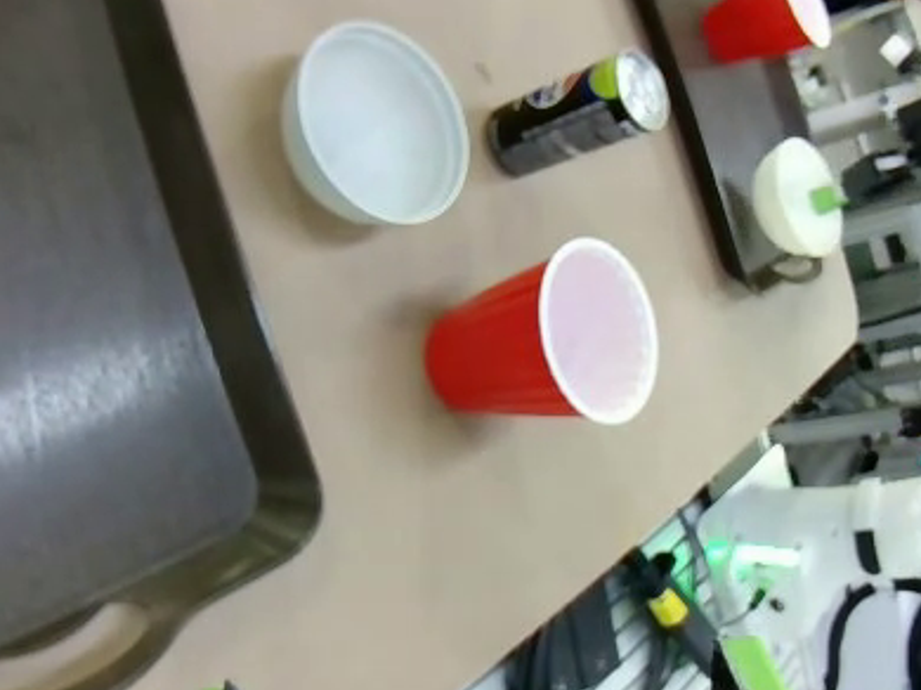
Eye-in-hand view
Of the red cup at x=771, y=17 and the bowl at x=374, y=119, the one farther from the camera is the red cup.
